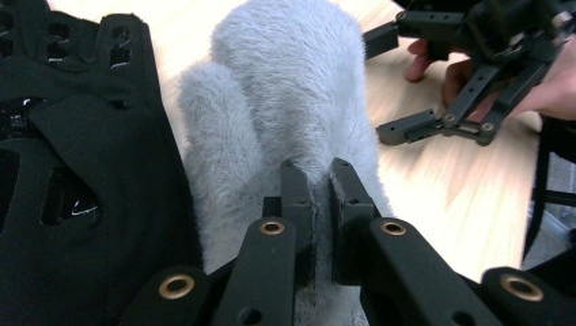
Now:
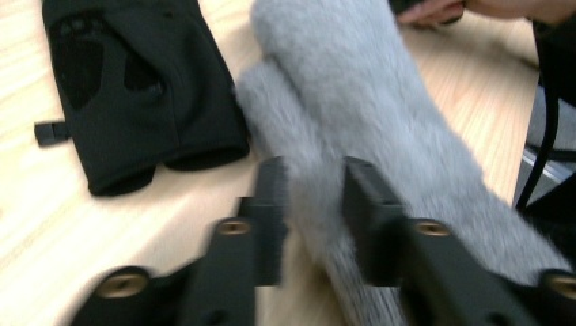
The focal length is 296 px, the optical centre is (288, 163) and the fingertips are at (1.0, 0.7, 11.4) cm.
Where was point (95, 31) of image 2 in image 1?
[13, 133]
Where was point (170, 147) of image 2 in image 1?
[92, 321]
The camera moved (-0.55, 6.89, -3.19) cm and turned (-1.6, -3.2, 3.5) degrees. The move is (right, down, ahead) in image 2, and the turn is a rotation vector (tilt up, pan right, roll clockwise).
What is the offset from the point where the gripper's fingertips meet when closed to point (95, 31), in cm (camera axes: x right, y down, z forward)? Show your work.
Same point in image 1: (13, 133)
Lens distortion: small
Without the rotation = (13, 133) rotated by (1.6, 3.2, -3.5) degrees = (40, 142)
Parallax in y = 142 - 31 = 111 px
Pixels from centre = 142 - 163 = -21 px
Depth = (focal length * move down - pixels from centre * move ahead) / parallax = (296 * 6.89 - (-21) * (-3.19)) / 111 = (2039.44 - 66.99) / 111 = 1972.45 / 111 = 17.8 cm
Right of the camera ≈ -11.8 cm
Down from the camera ≈ -8.0 cm
Offset = (right, down, depth) - fingertips = (-11.8, -8.0, 17.8) - (1.0, 0.7, 11.4) = (-12.8, -8.7, 6.4) cm
Between the fingers? no
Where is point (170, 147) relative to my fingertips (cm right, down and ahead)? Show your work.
Same point in image 1: (92, 321)
Lens distortion: small
Without the rotation = (92, 321) rotated by (1.6, 3.2, -3.5) degrees = (127, 316)
Parallax in y = 316 - 147 = 169 px
Pixels from centre = 316 - 163 = 153 px
Depth = (focal length * move down - pixels from centre * move ahead) / parallax = (296 * 6.89 - 153 * (-3.19)) / 169 = (2039.44 - (-488.07)) / 169 = 2527.51 / 169 = 15.0 cm
Right of the camera = (x - centre x) * depth / focal length = (170 - 288) * 15.0 / 296 = -6.0 cm
Down from the camera = (y - centre y) * depth / focal length = (147 - 163) * 15.0 / 296 = -0.8 cm
Offset = (right, down, depth) - fingertips = (-6.0, -0.8, 15.0) - (1.0, 0.7, 11.4) = (-7.0, -1.5, 3.6) cm
Between the fingers? no
